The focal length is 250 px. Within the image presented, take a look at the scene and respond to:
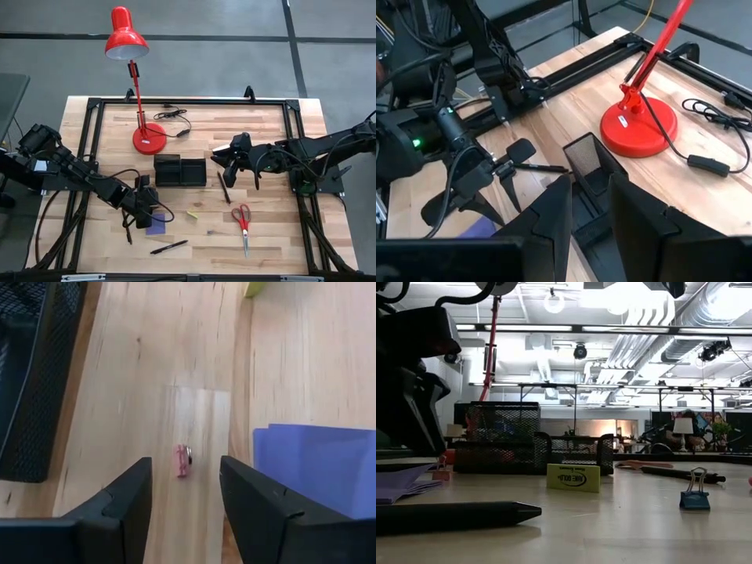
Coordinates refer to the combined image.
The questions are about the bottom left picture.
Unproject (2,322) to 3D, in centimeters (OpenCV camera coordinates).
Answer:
(-11.4, -6.2, 14.7)

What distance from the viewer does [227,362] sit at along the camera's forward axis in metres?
0.151

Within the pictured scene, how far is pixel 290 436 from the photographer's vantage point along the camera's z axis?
0.440 feet

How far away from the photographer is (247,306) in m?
0.162

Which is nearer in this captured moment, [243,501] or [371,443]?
[243,501]

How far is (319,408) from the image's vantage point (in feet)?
0.479

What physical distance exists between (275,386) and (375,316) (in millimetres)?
79

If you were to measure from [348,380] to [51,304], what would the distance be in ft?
0.536

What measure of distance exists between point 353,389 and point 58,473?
16.9 cm

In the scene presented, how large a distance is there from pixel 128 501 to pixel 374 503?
127mm

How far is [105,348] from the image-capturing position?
15.1 cm

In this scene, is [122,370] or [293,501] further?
[122,370]

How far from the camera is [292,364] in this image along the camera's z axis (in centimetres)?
15.3

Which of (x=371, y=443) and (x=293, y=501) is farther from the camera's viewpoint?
(x=371, y=443)

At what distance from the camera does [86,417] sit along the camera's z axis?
13.9 centimetres

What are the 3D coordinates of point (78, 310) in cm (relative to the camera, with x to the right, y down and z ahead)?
(-6.8, -7.0, 15.2)

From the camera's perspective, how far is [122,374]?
0.147m
